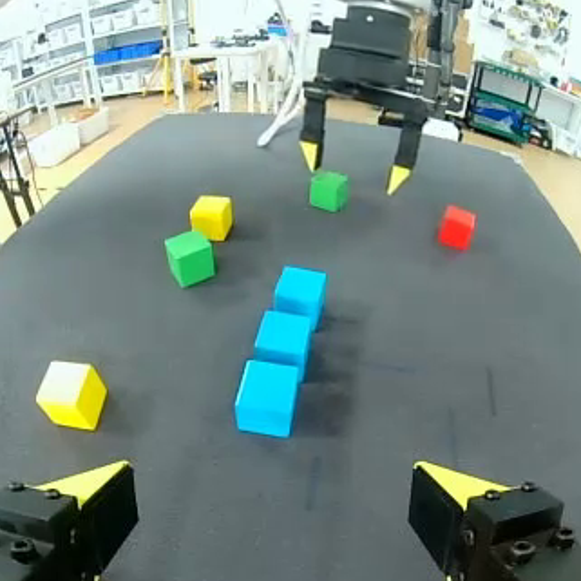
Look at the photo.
The breadth of the light blue cube at (268, 388) is about 1.2 inches.
The camera depth at the yellow cube at (71, 393) is 7.5 inches.
